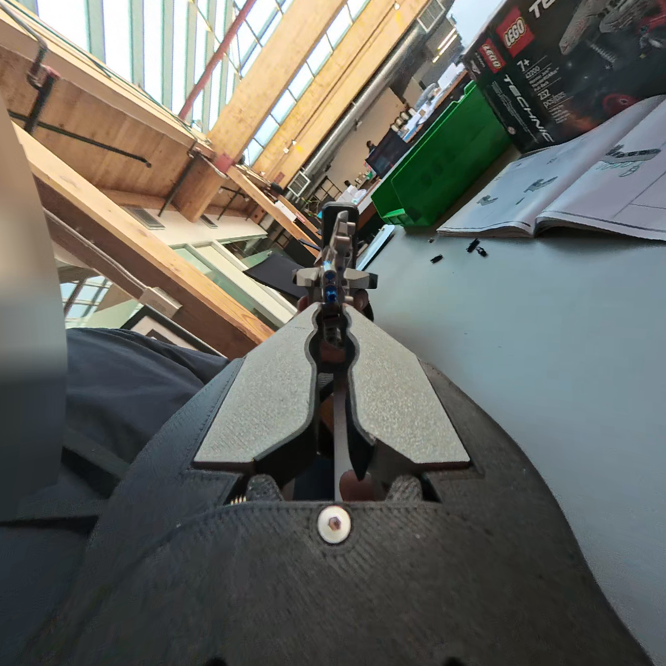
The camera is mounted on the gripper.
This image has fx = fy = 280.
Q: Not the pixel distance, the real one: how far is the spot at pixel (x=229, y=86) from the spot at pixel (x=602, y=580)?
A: About 22.7 feet.
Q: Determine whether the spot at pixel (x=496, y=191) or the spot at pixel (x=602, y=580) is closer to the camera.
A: The spot at pixel (x=602, y=580).
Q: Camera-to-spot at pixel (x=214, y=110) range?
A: About 16.4 feet.
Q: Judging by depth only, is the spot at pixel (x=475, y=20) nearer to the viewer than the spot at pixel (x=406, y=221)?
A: No.
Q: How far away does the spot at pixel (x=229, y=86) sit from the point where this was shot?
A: About 16.4 feet.
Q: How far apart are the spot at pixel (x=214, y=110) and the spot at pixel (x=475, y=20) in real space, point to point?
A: About 13.7 feet.
